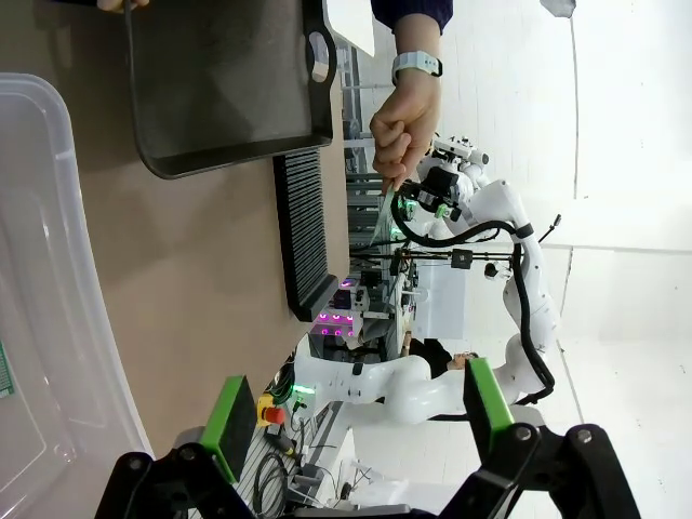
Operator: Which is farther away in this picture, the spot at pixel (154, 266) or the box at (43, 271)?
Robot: The spot at pixel (154, 266)
